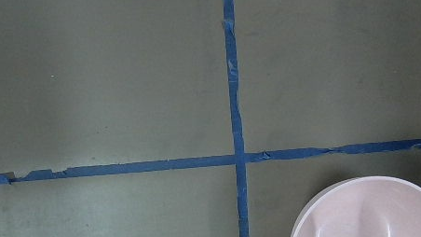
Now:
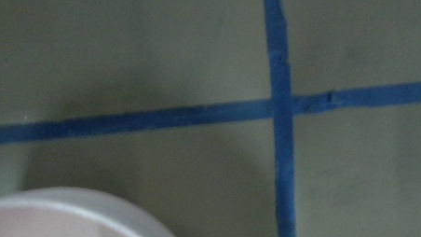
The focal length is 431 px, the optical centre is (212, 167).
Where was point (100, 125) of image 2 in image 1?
[146, 166]
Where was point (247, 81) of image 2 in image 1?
[223, 145]
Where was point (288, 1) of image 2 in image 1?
[242, 108]
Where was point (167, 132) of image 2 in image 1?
[181, 170]
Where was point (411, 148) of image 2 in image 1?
[303, 180]
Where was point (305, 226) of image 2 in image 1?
[252, 221]
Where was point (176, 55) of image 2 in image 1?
[188, 132]
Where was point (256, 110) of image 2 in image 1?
[227, 159]
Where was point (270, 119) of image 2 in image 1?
[234, 164]
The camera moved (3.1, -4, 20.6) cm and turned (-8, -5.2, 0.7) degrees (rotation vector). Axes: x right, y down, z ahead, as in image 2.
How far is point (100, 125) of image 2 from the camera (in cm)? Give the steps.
Match in image 1: (146, 166)
Lens distortion: small
Corrected for the turn = (146, 166) rotated by (8, 5.2, -0.7) degrees = (185, 106)
Disparity in x = 185 - 100 = 85 px
Pixels from centre = 185 - 212 = -27 px
Depth = (focal length × move right - pixels from centre × move ahead) / disparity = (431 × 3.1 - (-27) × 20.6) / 85 = (1336.1 - (-556.2)) / 85 = 1892.3 / 85 = 22.3 cm
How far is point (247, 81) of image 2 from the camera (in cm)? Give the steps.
Match in image 1: (223, 145)
Lens distortion: small
Corrected for the turn = (223, 145) rotated by (8, 5.2, -0.7) degrees = (262, 83)
Disparity in x = 262 - 247 = 15 px
Pixels from centre = 262 - 212 = 50 px
Depth = (focal length × move right - pixels from centre × move ahead) / disparity = (431 × 3.1 - 50 × 20.6) / 15 = (1336.1 - 1030) / 15 = 306.1 / 15 = 20.4 cm
